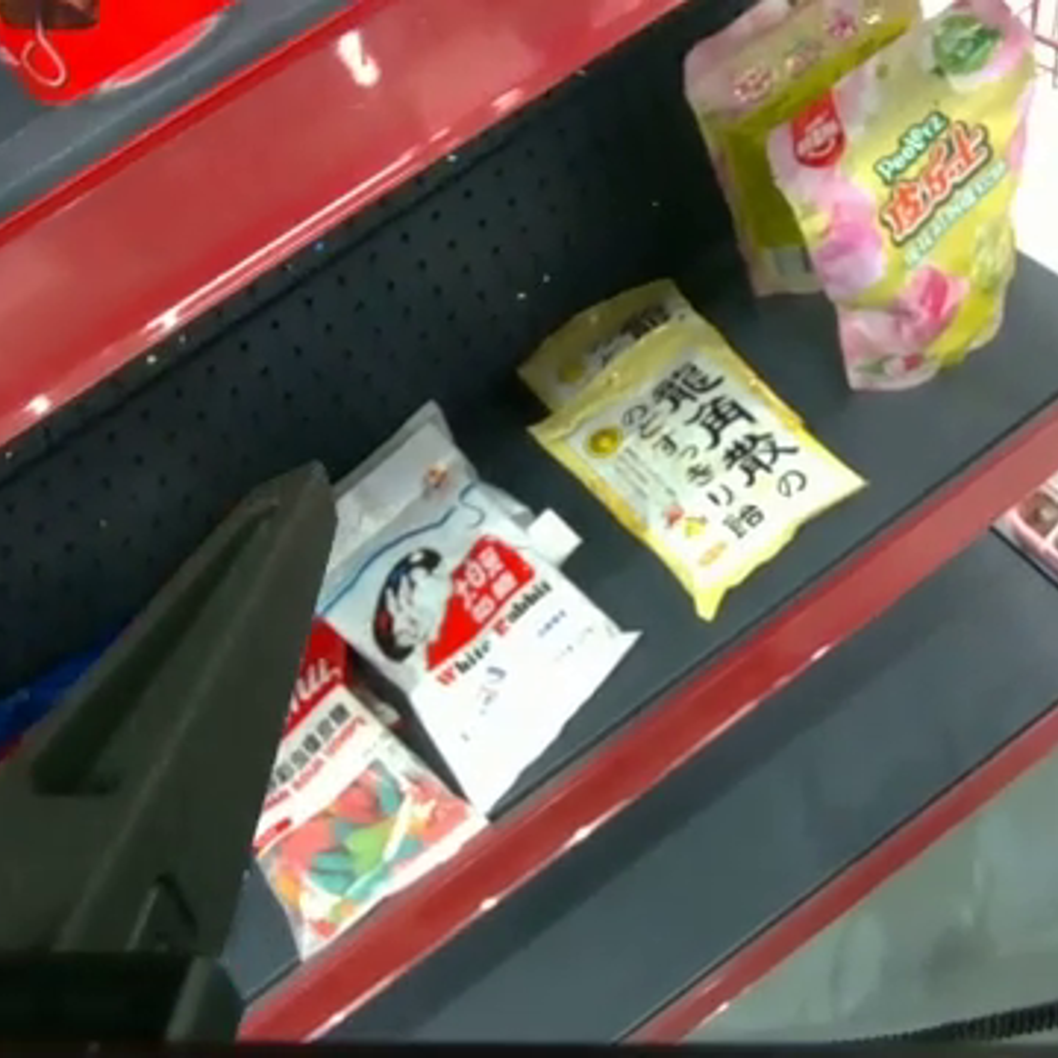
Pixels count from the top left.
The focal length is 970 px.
The breadth of the yellow bag seen at (700,442) is about 13 cm.
The white candy bag seen at (471,624) lies at roughly 59 cm from the camera.
Going straight from the yellow bag seen at (700,442) to the white candy bag seen at (471,624) covers 18 cm.
The estimated depth of the yellow bag seen at (700,442) from the camera is 62 cm.
From the viewpoint of this photo, the pink-and-green pouch seen at (921,177) is 54 cm away.
